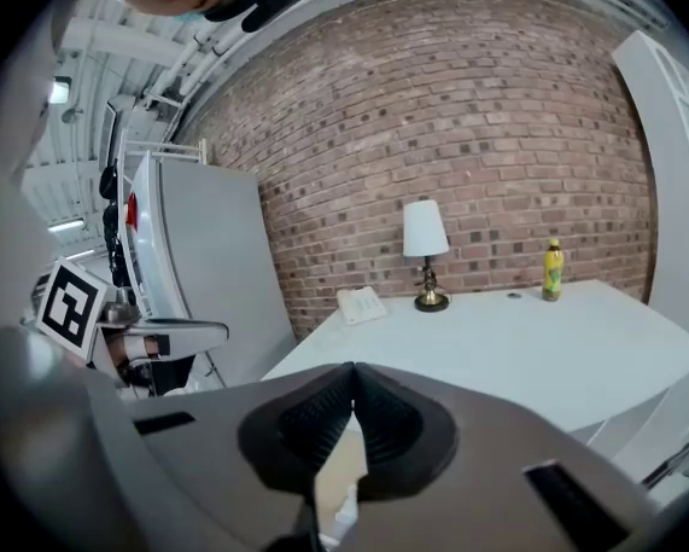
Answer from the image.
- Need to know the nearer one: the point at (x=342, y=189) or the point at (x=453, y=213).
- the point at (x=453, y=213)
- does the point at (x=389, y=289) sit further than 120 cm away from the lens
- no
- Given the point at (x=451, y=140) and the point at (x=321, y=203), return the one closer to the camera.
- the point at (x=451, y=140)
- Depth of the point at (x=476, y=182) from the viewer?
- about 55.1 cm
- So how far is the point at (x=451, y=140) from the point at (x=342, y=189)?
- about 50.5 cm
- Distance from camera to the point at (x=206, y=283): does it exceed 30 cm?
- yes
